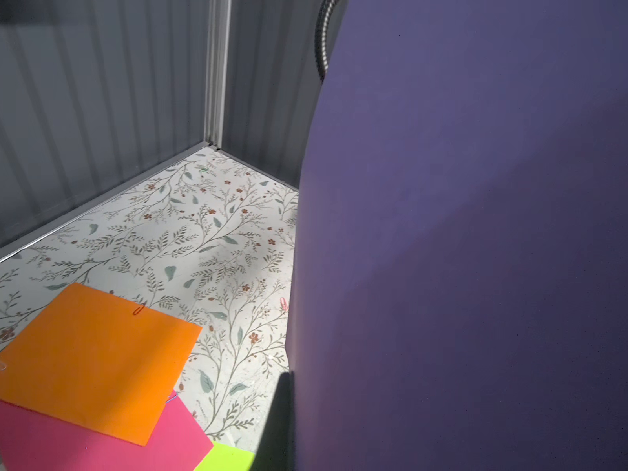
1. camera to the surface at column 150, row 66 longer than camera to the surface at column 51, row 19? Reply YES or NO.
YES
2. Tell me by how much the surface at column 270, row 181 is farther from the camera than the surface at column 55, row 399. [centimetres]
43.9 centimetres
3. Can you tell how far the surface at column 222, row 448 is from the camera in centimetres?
31.3 centimetres
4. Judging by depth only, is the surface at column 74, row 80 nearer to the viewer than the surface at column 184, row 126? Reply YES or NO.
YES
